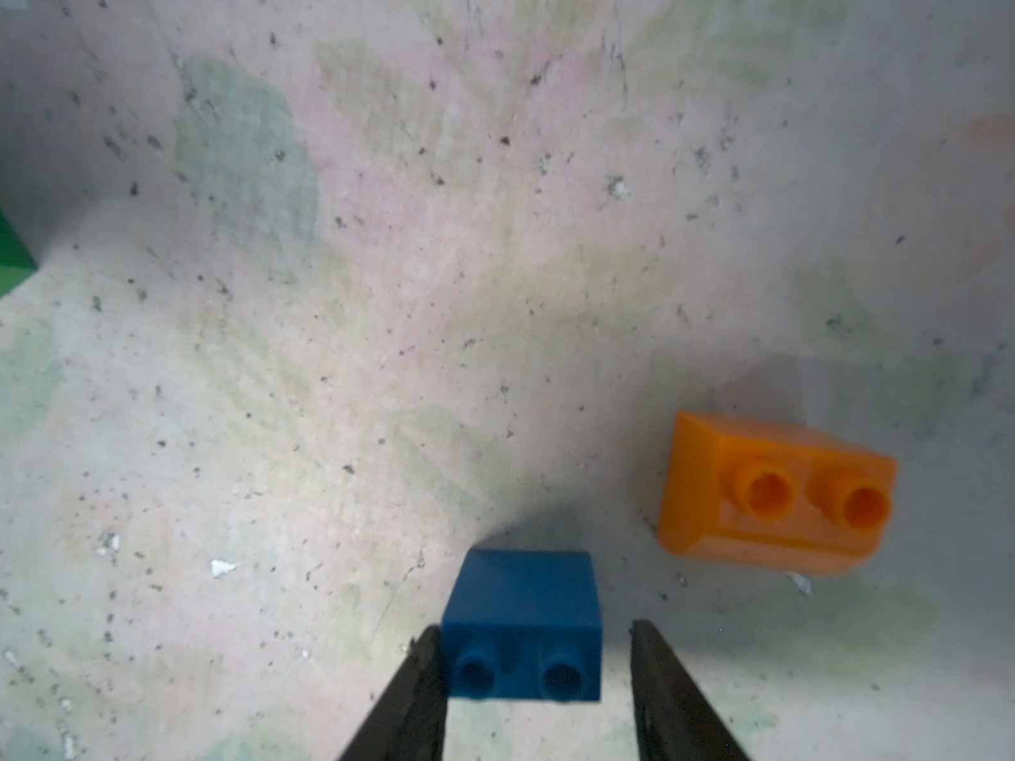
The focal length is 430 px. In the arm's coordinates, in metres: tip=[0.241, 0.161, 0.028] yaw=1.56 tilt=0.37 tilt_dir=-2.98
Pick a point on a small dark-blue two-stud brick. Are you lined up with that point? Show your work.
Small dark-blue two-stud brick: pixel (524, 616)
Going straight down, the gripper lands at: (531, 642)
Gap right in the picture ~ -0.001 m
Gap up in the picture ~ 0.012 m
Picture right, in the arm's axes = (cos(yaw), sin(yaw)) = (cos(1.56), sin(1.56)) = (0.011, 1.000)
Picture up, in the arm's axes = (-sin(yaw), cos(yaw)) = (-1.000, 0.011)
Move = gap right * picture right + gap up * picture up = -0.001 * (0.011, 1.000) + 0.012 * (-1.000, 0.011) = (-0.012, -0.001) m
Target = tip + move = (0.241, 0.161) + (-0.012, -0.001) = (0.229, 0.160) m
Distance to move = sqrt((-0.012)**2 + (-0.001)**2) = 0.012 m
Lined up (within 0.02 m)? 0.012 < 0.02, so yes
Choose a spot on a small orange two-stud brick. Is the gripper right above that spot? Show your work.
Small orange two-stud brick: pixel (770, 496)
Going straight down, the gripper lands at: (531, 642)
Gap right in the picture ~ 0.044 m
Gap up in the picture ~ 0.036 m
Picture right, in the arm's axes = (cos(yaw), sin(yaw)) = (cos(1.56), sin(1.56)) = (0.011, 1.000)
Picture up, in the arm's axes = (-sin(yaw), cos(yaw)) = (-1.000, 0.011)
Move = gap right * picture right + gap up * picture up = 0.044 * (0.011, 1.000) + 0.036 * (-1.000, 0.011) = (-0.036, 0.044) m
Target = tip + move = (0.241, 0.161) + (-0.036, 0.044) = (0.205, 0.205) m
Distance to move = sqrt((-0.036)**2 + 0.044**2) = 0.057 m
Lined up (within 0.02 m)? 0.057 >= 0.02, so no
